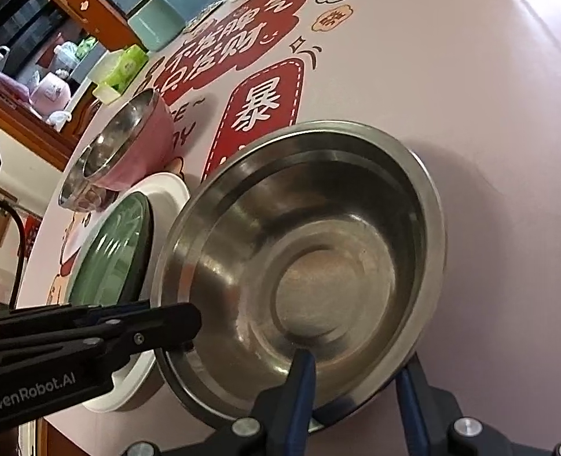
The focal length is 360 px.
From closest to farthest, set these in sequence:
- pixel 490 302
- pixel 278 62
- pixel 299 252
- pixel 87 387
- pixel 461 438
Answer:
pixel 461 438 < pixel 87 387 < pixel 490 302 < pixel 299 252 < pixel 278 62

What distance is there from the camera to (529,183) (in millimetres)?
147

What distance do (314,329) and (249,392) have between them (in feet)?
0.150

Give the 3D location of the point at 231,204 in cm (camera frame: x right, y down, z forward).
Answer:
(-2.9, -1.4, 20.3)

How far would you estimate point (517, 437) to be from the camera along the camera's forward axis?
0.327 ft

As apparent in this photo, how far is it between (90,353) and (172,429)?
139mm

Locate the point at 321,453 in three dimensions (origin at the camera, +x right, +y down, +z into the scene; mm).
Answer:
(16, 108, 146)

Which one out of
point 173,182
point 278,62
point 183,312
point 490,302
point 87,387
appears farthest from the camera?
point 278,62

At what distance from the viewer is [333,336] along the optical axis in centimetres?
16.5

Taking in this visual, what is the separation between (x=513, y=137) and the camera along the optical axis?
0.535ft

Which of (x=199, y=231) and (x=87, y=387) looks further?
(x=199, y=231)

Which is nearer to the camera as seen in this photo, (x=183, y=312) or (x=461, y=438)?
(x=461, y=438)

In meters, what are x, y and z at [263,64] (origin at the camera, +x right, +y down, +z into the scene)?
(-0.027, -0.185, 0.372)

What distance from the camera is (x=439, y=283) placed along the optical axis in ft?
0.341

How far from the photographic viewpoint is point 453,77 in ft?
0.687

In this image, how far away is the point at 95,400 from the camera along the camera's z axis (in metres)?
0.248

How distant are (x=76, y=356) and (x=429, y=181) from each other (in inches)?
5.63

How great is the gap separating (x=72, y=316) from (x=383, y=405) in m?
0.167

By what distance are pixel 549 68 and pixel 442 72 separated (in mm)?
78

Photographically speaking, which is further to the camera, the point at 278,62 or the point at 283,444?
the point at 278,62

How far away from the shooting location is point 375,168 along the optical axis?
160 mm

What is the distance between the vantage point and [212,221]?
0.202 meters

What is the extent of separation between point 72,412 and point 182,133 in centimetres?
33.3
